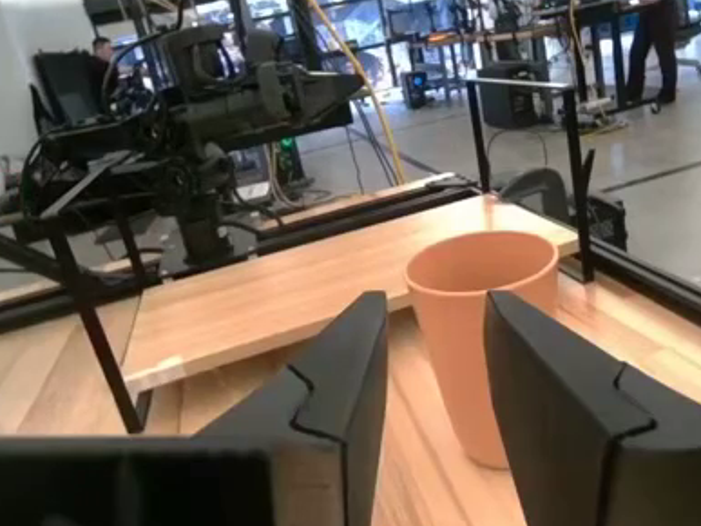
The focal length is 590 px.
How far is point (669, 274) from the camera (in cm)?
49.8
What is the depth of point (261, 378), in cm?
48.9
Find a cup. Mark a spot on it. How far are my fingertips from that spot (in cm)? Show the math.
Where the fingertips would meet: pixel (447, 314), depth ≈ 10.9 cm
Cup: pixel (484, 262), depth ≈ 36.4 cm
Forward = object depth - fingertip depth = 36.4 - 10.9 = 25.5 cm
Right of the fingertips ≈ 4.8 cm
Down from the fingertips ≈ 1.1 cm
Distance = √(forward² + right² + down²) = √(25.5² + 4.8² + 1.1²) = 26.0 cm
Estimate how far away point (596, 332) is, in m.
0.460
